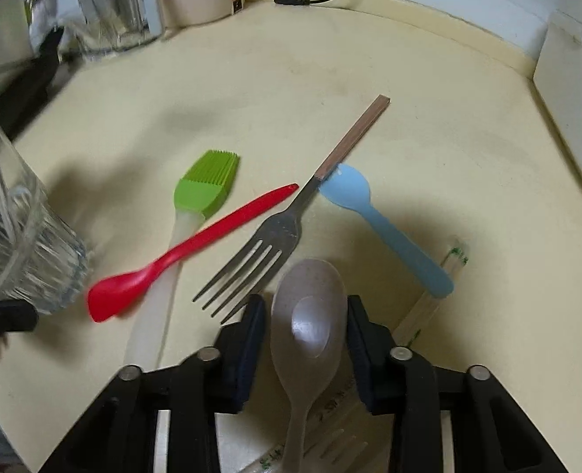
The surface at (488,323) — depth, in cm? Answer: I'd say 11.5 centimetres.
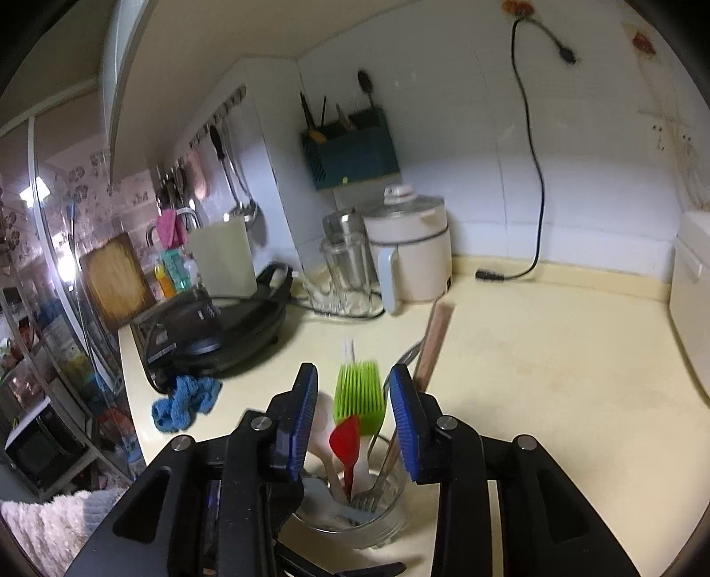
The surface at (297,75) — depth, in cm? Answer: I'd say 54.0 centimetres.
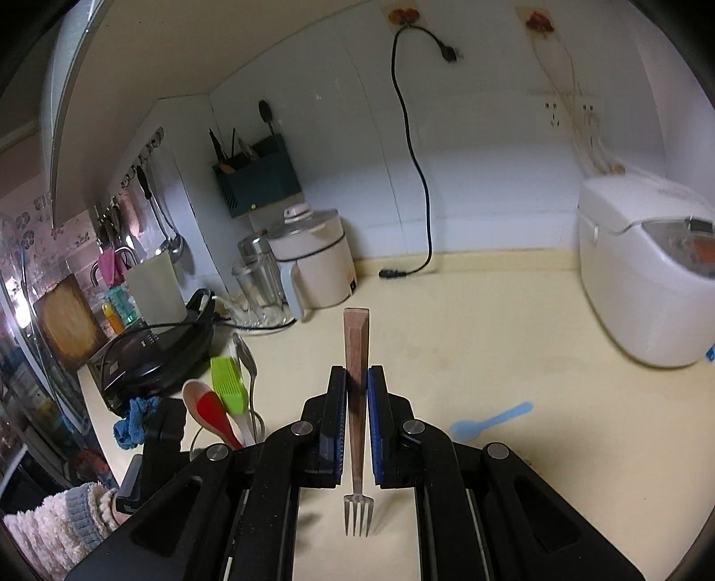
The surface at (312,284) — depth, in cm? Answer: I'd say 56.9 centimetres.
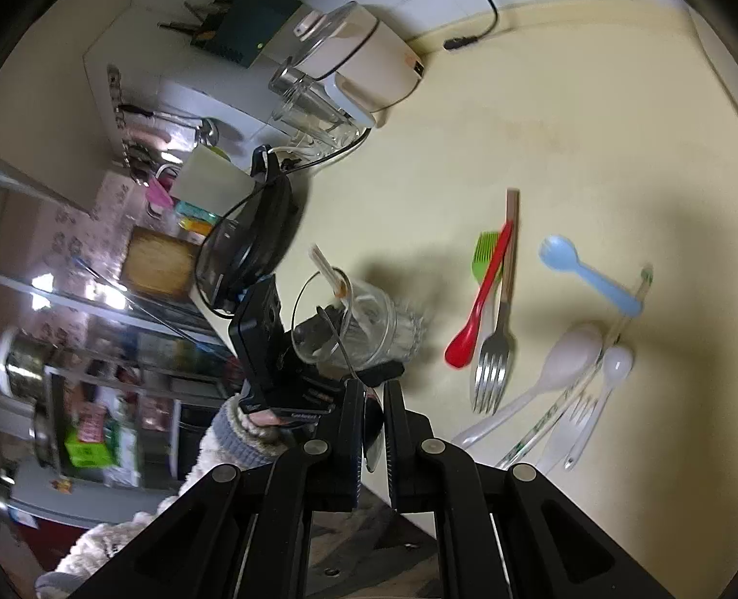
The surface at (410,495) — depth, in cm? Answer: I'd say 6.5 centimetres.
